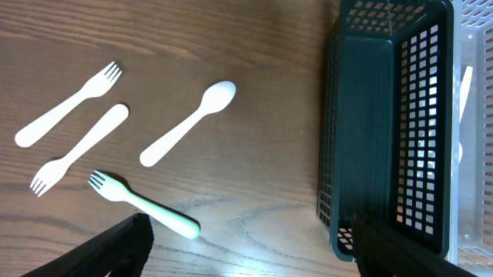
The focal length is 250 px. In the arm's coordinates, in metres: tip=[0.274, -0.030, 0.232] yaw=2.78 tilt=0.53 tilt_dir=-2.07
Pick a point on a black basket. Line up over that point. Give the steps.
Black basket: pixel (386, 139)
Spot straight below the gripper: (232, 175)
Error right in the image ≈ 0.214 m
Error up in the image ≈ 0.051 m
Image right, in the arm's axes = (cos(yaw), sin(yaw)) = (cos(2.78), sin(2.78)) = (-0.935, 0.354)
Image up, in the arm's axes = (-sin(yaw), cos(yaw)) = (-0.354, -0.935)
Move = error right * image right + error up * image up = 0.214 * (-0.935, 0.354) + 0.051 * (-0.354, -0.935) = (-0.218, 0.028) m
Goal = tip + move = (0.274, -0.030) + (-0.218, 0.028) = (0.056, -0.002) m
Length of the move = sqrt((-0.218)^2 + 0.028^2) = 0.220 m
Lined up to begin with (within 0.02 m)? 0.220 >= 0.02, so no
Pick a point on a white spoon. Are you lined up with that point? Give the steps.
White spoon: pixel (218, 96)
Spot straight below the gripper: (232, 175)
Error right in the image ≈ -0.021 m
Error up in the image ≈ 0.106 m
Image right, in the arm's axes = (cos(yaw), sin(yaw)) = (cos(2.78), sin(2.78)) = (-0.935, 0.354)
Image up, in the arm's axes = (-sin(yaw), cos(yaw)) = (-0.354, -0.935)
Move = error right * image right + error up * image up = -0.021 * (-0.935, 0.354) + 0.106 * (-0.354, -0.935) = (-0.018, -0.107) m
Goal = tip + move = (0.274, -0.030) + (-0.018, -0.107) = (0.256, -0.137) m
Length of the move = sqrt((-0.018)^2 + (-0.107)^2) = 0.109 m
Lined up (within 0.02 m)? 0.109 >= 0.02, so no
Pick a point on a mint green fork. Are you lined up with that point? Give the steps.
Mint green fork: pixel (112, 189)
Spot straight below the gripper: (232, 175)
Error right in the image ≈ -0.153 m
Error up in the image ≈ -0.018 m
Image right, in the arm's axes = (cos(yaw), sin(yaw)) = (cos(2.78), sin(2.78)) = (-0.935, 0.354)
Image up, in the arm's axes = (-sin(yaw), cos(yaw)) = (-0.354, -0.935)
Move = error right * image right + error up * image up = -0.153 * (-0.935, 0.354) + (-0.018) * (-0.354, -0.935) = (0.149, -0.037) m
Goal = tip + move = (0.274, -0.030) + (0.149, -0.037) = (0.423, -0.067) m
Length of the move = sqrt(0.149^2 + (-0.037)^2) = 0.154 m
Lined up (within 0.02 m)? 0.154 >= 0.02, so no
